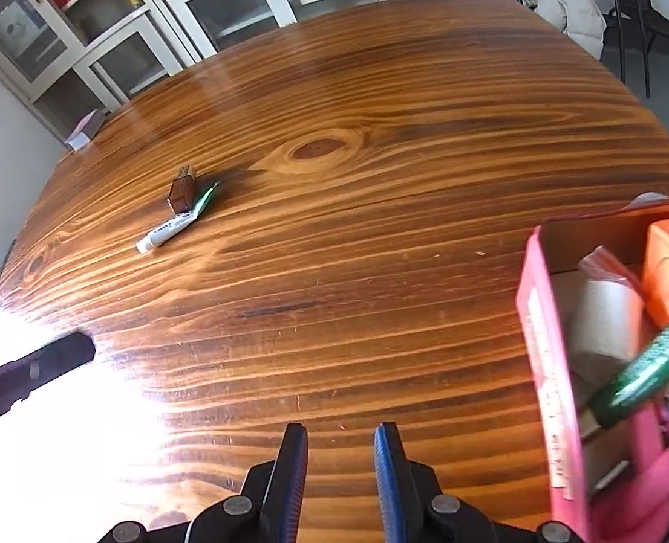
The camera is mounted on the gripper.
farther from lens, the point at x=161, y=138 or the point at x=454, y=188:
The point at x=161, y=138.
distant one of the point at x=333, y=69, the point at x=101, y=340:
The point at x=333, y=69.
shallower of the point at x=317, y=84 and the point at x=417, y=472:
The point at x=417, y=472.
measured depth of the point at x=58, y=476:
0.221m.
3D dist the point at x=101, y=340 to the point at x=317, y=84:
0.347m.
